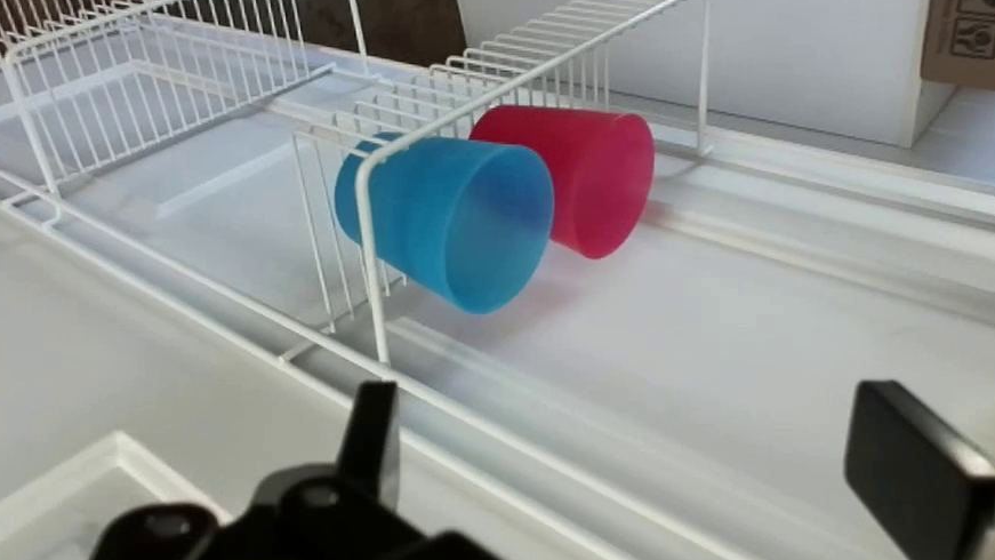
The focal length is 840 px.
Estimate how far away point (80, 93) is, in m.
0.83
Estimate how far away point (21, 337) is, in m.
0.48
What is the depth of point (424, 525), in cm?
33.8
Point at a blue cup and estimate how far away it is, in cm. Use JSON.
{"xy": [448, 220], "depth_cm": 36.4}
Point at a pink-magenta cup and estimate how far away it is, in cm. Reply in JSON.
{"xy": [584, 174], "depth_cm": 39.9}
